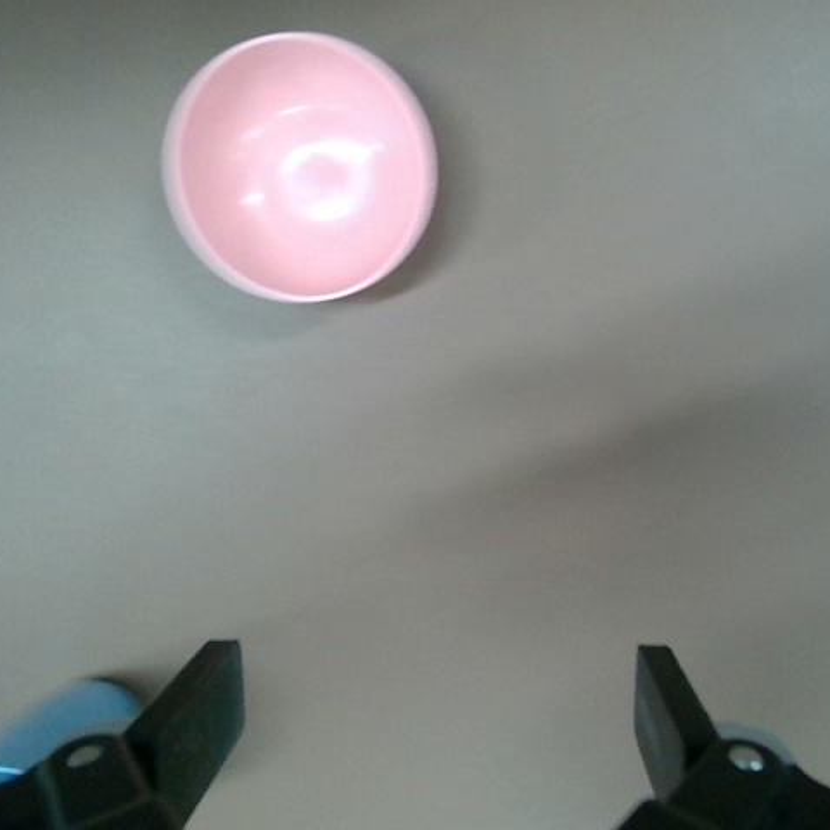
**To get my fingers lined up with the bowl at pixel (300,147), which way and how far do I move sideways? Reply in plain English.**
The left/right displacement of the bowl relative to the tool tip is 0.096 m left.

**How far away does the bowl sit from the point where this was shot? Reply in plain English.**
The bowl is at a depth of 0.383 m.

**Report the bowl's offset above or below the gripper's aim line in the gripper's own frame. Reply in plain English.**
Aligning the fingers with the bowl, as seen in the wrist camera, takes a vertical move of 0.188 m up.

